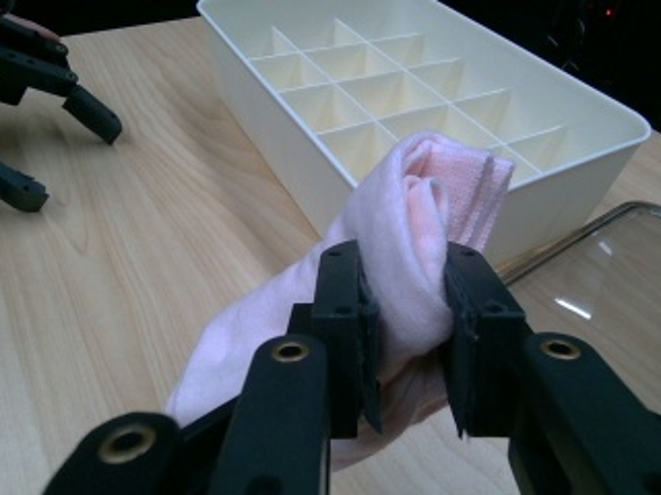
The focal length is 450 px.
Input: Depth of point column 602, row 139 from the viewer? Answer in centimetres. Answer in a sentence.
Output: Looking through the camera, point column 602, row 139 is about 27.9 centimetres away.
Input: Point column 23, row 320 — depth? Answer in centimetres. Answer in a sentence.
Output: Along the camera's viewing axis, point column 23, row 320 is 24.0 centimetres out.
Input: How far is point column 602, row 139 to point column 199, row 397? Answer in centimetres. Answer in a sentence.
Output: The vector from point column 602, row 139 to point column 199, row 397 has a length of 28.8 centimetres.
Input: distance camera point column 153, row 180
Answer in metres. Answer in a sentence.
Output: The camera is separated from point column 153, row 180 by 0.323 metres.
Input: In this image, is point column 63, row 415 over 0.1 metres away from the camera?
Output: yes
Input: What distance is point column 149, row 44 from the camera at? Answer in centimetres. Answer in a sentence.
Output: The distance between the lens and point column 149, row 44 is 48.1 centimetres.
